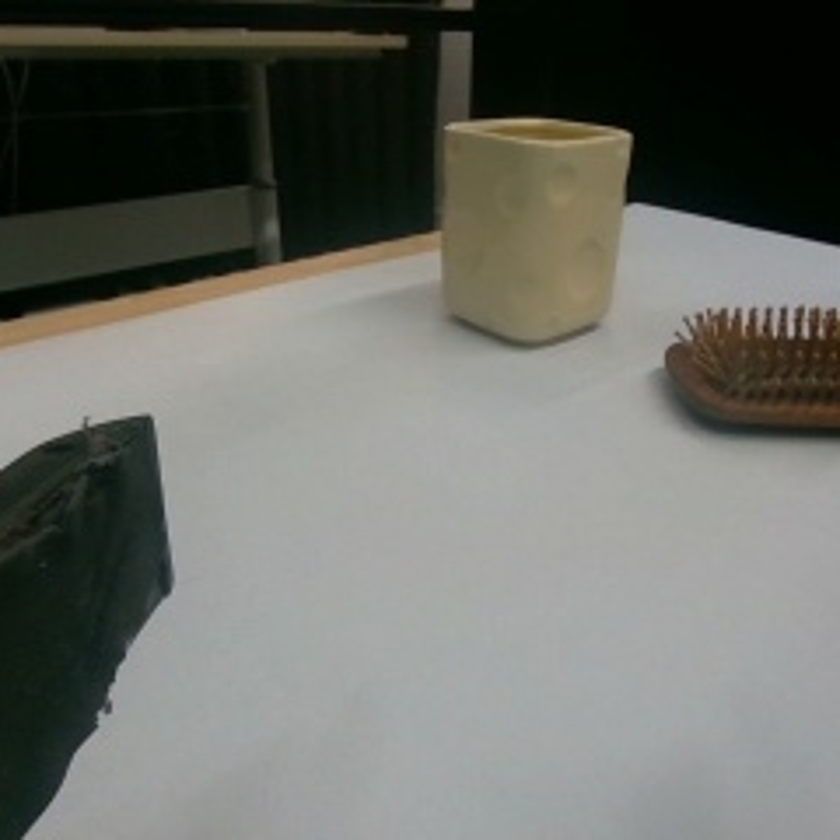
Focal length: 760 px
Direction check: does moving the cup to the hairbrush mean going left or right in the image?
a: right b: left
a: right
If the cup were slid to the hairbrush, which way would it move in the image, down or up?
a: down b: up
a: down
Would you say the cup is narrower than 14 centimetres?
a: No b: Yes
b: Yes
